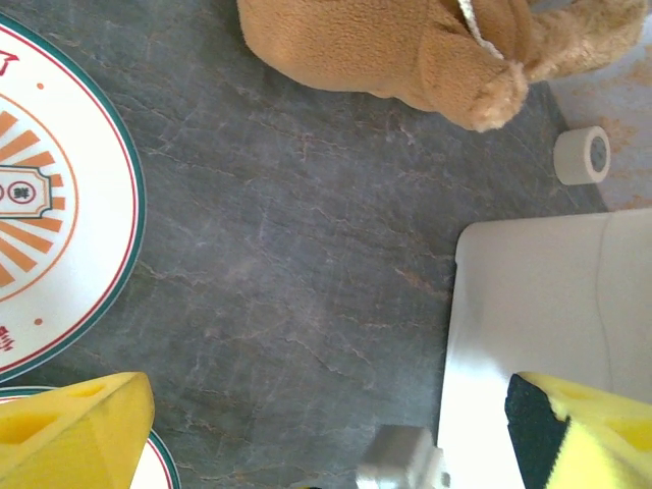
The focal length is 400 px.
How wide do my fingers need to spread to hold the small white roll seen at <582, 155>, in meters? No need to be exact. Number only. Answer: 0.07
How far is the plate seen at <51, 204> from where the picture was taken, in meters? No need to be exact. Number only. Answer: 0.21
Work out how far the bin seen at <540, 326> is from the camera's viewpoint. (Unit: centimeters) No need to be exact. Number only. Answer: 31
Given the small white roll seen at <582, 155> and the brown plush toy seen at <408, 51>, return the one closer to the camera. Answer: brown plush toy
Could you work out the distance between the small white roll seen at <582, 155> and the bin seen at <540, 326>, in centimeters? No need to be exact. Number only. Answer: 26
